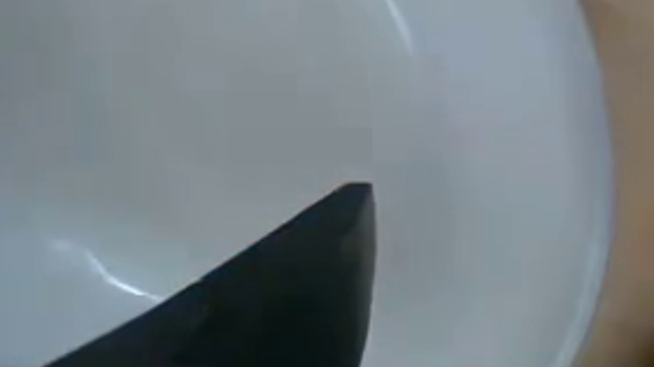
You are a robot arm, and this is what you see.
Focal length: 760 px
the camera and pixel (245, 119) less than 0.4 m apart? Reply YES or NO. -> YES
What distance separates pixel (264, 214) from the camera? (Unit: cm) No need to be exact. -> about 20 cm
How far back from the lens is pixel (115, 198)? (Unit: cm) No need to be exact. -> about 21 cm
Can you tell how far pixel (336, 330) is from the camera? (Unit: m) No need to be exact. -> about 0.09 m
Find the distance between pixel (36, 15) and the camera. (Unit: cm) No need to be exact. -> about 19 cm
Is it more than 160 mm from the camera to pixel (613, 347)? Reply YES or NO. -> YES
